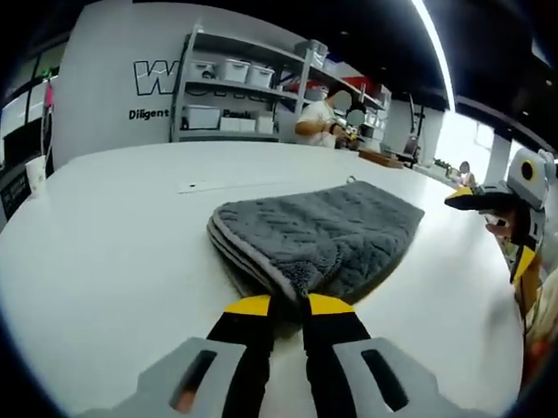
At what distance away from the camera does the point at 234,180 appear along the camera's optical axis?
388 mm

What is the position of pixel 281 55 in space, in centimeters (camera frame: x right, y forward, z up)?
(1.3, 190.1, 196.4)

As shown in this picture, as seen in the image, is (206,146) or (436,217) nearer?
(436,217)

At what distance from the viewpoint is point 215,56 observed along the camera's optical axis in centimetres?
184.6

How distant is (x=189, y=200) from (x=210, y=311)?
0.200 m

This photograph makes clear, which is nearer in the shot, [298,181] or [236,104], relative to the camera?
[298,181]

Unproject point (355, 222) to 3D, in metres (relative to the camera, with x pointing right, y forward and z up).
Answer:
(0.096, 0.229, -0.017)

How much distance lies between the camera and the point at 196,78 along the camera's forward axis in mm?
1453

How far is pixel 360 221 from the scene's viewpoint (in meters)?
0.234

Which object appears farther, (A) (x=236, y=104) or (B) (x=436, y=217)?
(A) (x=236, y=104)

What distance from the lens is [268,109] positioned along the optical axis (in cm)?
277.0

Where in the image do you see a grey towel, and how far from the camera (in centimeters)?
(323, 237), 17.8 centimeters

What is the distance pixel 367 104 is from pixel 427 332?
487.5 centimetres

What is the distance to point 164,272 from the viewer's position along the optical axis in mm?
147

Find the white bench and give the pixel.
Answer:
[109,228]

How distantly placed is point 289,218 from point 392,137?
6.240 m

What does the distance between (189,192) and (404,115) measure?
6.446 meters

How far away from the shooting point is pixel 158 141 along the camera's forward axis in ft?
6.505

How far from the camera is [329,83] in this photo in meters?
2.833
